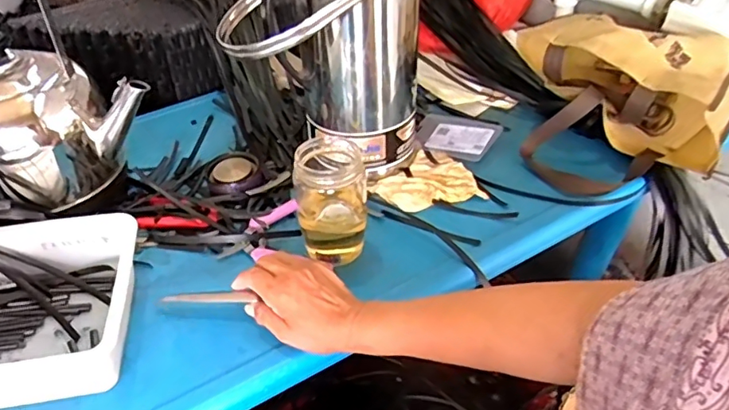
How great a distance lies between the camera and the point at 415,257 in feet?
2.103

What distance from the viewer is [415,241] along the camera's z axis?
25.75 inches

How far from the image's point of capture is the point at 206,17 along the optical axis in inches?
35.63

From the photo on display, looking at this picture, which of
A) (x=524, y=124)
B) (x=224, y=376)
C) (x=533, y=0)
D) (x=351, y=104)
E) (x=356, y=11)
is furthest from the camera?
(x=533, y=0)

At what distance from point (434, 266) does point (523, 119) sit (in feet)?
1.037

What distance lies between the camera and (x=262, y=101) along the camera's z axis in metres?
0.859

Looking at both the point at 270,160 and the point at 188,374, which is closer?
the point at 188,374

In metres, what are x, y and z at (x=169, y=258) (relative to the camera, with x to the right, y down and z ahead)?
(-0.240, 0.066, 0.638)

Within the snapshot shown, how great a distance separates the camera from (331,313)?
1.684 feet

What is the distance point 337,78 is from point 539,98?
321 millimetres

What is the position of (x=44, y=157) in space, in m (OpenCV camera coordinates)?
(-0.403, -0.060, 0.648)

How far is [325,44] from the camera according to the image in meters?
0.675

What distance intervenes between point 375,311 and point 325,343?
5.7 centimetres

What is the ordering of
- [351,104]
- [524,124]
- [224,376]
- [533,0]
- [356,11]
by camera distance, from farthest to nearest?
[533,0] → [524,124] → [351,104] → [356,11] → [224,376]

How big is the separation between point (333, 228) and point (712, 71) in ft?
1.758

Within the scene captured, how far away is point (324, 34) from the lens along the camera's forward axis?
66.8 cm

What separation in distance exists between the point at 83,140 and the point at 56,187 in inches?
2.80

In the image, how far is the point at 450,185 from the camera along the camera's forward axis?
28.45 inches

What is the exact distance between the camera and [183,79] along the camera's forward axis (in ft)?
3.007

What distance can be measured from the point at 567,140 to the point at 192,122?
57.4 centimetres

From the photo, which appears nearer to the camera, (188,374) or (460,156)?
(188,374)

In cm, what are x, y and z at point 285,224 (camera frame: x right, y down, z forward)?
(-10.1, 2.5, 66.9)

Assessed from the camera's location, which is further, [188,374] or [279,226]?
[279,226]
